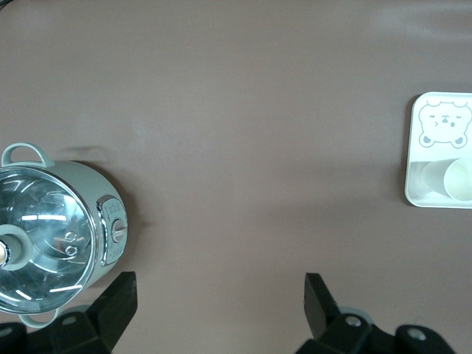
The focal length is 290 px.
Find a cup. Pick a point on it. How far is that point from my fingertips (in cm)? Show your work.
Where the fingertips would meet: pixel (220, 288), depth ≈ 16.4 cm
Cup: pixel (448, 177), depth ≈ 49.9 cm
Ahead = object depth − fingertip depth = 49.9 − 16.4 = 33.5 cm
Right of the fingertips ≈ 37.9 cm
Down from the fingertips ≈ -6.7 cm
Straight-line distance = √(ahead² + right² + down²) = √(33.5² + 37.9² + (-6.7)²) = 51.0 cm
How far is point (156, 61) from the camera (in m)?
0.553
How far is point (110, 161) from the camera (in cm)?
57.3
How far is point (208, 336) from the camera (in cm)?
60.3
